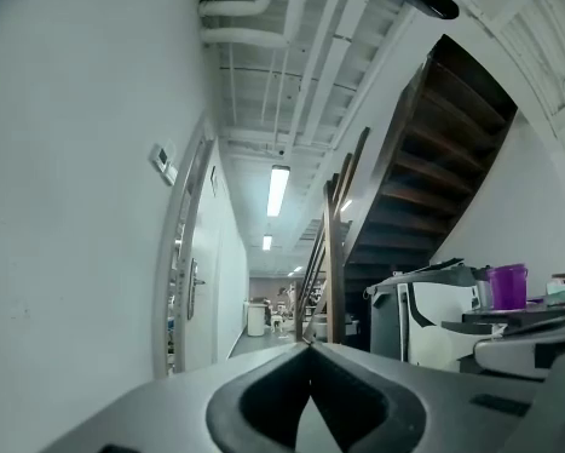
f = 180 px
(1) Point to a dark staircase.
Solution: 434,164
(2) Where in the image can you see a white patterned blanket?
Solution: no white patterned blanket in view
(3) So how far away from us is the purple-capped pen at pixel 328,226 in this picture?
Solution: not found
